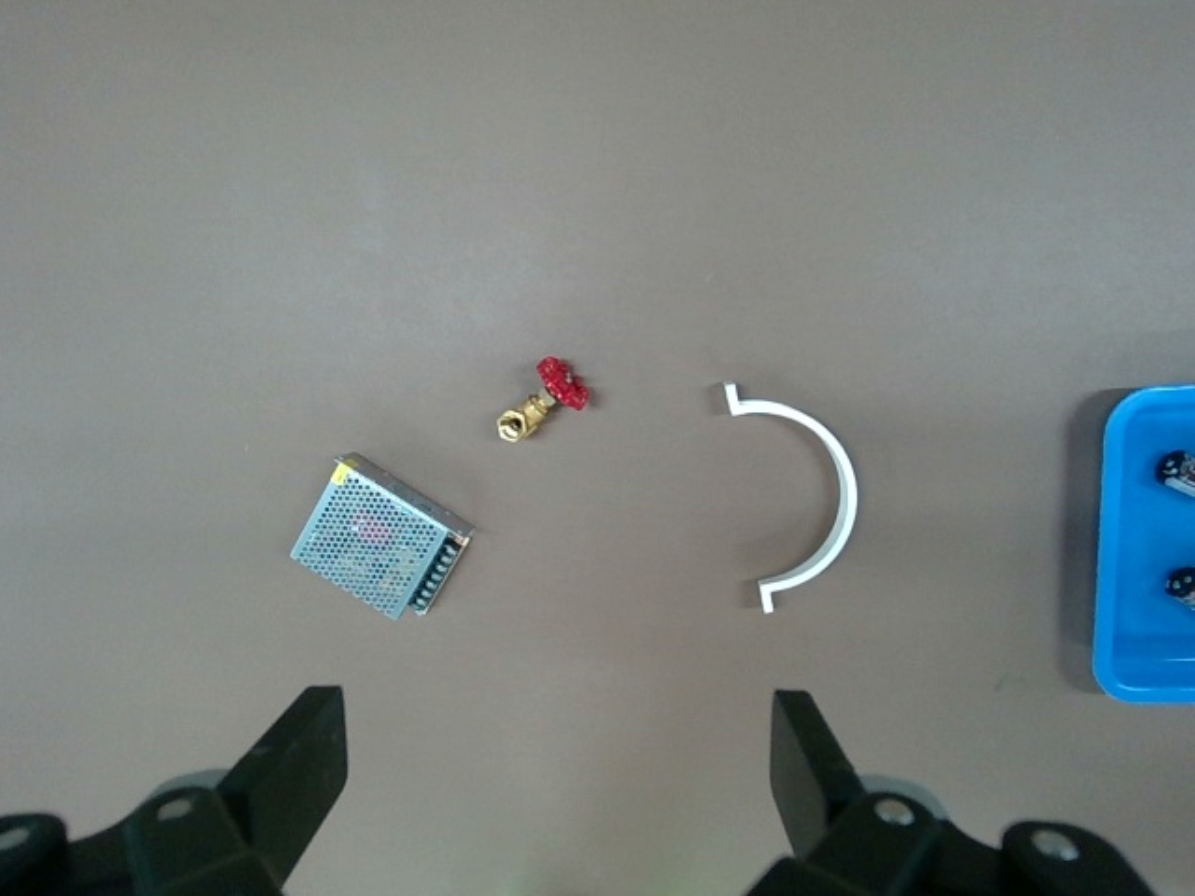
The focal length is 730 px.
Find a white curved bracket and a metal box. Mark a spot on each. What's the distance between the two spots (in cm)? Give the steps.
White curved bracket: at (848, 501), depth ≈ 59.5 cm
Metal box: at (378, 538), depth ≈ 62.5 cm
Offset in the image plane ≈ 39.8 cm
Depth offset = 62.5 - 59.5 = 3.0 cm
Total distance = sqrt(offset in the image plane^2 + depth offset^2) = sqrt(39.8^2 + 3.0^2) = 39.9 cm
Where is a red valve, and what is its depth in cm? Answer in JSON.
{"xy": [546, 400], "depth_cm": 59.8}
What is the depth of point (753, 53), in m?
0.568
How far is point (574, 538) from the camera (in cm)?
64.4
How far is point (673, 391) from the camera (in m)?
0.616
